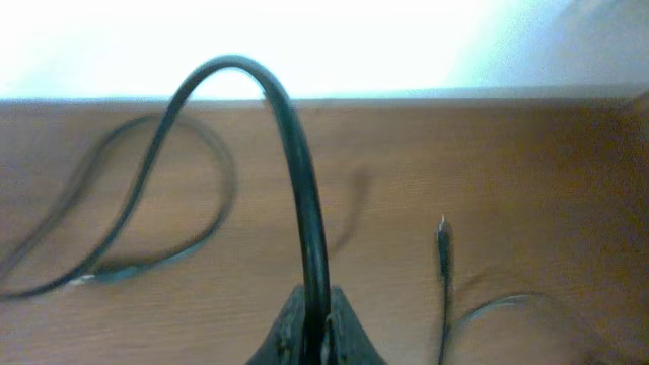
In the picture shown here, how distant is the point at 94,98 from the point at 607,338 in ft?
1.95

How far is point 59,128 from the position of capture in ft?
1.12

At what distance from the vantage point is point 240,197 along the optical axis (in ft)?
1.11

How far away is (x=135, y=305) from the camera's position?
287mm

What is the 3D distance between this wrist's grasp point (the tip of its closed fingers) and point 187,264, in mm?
250

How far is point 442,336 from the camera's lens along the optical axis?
1.021 ft

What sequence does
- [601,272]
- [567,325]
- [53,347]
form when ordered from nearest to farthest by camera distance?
[53,347]
[567,325]
[601,272]

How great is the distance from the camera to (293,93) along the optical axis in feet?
1.26

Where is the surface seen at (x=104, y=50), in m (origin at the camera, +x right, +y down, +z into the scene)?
(-0.196, -0.119, 0.295)

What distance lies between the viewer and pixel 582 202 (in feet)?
1.29

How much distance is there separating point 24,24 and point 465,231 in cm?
44.5

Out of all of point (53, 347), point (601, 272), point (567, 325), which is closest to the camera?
point (53, 347)

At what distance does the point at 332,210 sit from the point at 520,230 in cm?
21.5

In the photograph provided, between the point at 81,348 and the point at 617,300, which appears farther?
the point at 617,300

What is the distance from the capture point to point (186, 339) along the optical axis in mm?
282

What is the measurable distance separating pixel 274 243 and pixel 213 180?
0.09 metres

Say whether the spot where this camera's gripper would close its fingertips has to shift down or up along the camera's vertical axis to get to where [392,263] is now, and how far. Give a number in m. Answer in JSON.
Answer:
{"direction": "down", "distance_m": 0.048}

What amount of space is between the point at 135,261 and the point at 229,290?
9.1 cm

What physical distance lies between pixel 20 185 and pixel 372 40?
368 millimetres

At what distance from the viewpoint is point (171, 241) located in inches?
12.29

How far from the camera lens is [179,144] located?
352mm

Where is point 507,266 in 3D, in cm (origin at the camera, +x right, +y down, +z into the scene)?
(19.7, 9.0, 34.8)

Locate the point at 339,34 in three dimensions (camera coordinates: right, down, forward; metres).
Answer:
(0.017, -0.139, 0.311)

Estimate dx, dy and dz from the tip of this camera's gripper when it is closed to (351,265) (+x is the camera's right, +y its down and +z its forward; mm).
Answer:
(30, 48, 232)

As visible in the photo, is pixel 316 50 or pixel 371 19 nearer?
pixel 371 19

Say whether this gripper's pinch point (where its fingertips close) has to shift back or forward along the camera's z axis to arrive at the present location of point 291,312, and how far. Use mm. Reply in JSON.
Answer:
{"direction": "back", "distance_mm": 20}

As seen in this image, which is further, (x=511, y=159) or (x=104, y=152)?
(x=511, y=159)
